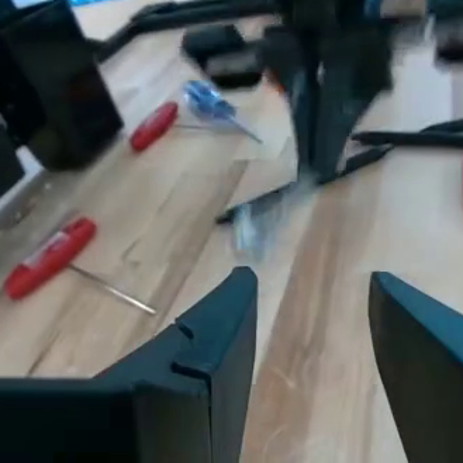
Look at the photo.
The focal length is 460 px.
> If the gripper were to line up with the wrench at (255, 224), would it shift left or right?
left
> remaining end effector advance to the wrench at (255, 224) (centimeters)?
approximately 20.5 centimeters
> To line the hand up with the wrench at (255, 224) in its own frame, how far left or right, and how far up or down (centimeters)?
left 2.3 centimeters and down 6.3 centimeters
